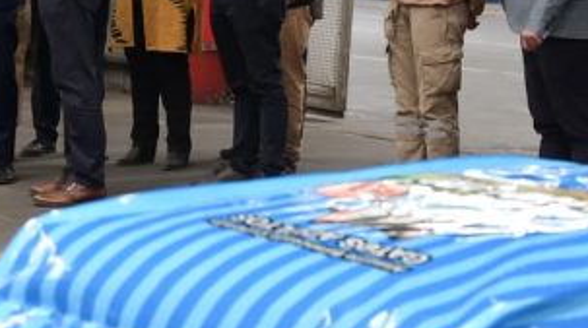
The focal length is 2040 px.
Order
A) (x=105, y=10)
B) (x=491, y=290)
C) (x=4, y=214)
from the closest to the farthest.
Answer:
(x=491, y=290) → (x=4, y=214) → (x=105, y=10)

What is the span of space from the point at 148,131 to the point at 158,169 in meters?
0.26

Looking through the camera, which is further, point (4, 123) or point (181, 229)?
point (4, 123)

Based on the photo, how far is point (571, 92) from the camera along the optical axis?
27.3ft

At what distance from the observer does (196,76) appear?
13651 mm

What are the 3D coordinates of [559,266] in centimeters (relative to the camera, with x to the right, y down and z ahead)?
(40, 16, 312)

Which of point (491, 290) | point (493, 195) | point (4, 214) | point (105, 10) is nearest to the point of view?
point (491, 290)

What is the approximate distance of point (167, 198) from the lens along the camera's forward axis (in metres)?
3.73

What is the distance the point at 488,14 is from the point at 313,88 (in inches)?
514

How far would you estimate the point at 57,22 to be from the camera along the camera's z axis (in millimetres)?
8876

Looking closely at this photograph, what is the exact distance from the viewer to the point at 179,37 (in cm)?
1012

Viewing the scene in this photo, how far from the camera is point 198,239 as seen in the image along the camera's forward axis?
3.45 metres

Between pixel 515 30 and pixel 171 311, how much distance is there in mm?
5248

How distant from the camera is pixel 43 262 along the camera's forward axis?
3628 millimetres

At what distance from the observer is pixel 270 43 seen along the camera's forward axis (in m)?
9.47

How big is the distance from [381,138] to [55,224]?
879cm

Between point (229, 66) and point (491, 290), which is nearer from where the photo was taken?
point (491, 290)

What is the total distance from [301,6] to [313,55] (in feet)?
10.4

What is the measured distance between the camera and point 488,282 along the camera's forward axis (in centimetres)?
307

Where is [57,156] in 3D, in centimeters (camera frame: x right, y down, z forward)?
(-127, -4, 1090)

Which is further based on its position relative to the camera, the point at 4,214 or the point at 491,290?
the point at 4,214

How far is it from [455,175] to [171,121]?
6.73m

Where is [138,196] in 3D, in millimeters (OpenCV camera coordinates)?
(-284, 61, 3725)
